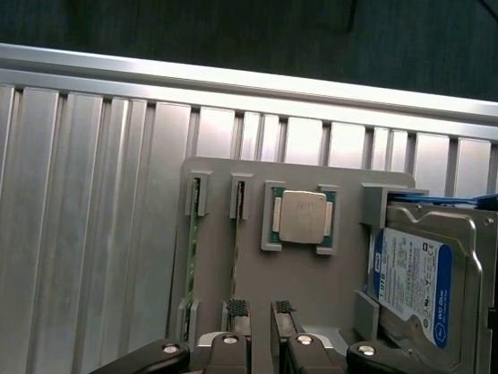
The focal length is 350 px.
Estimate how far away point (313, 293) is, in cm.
30.8
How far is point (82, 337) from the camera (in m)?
0.306
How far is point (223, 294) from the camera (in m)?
0.304
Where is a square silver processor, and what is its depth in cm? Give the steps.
Pixel: (302, 216)
Endpoints: (300, 242), (305, 191)
Apparent size = √((305 − 300)² + (242 − 191)²) = 51 px
Actual size ≈ 4.3 cm
Depth = focal length × actual size ÷ apparent size = 350 × 4.3 ÷ 51 = 29.5 cm
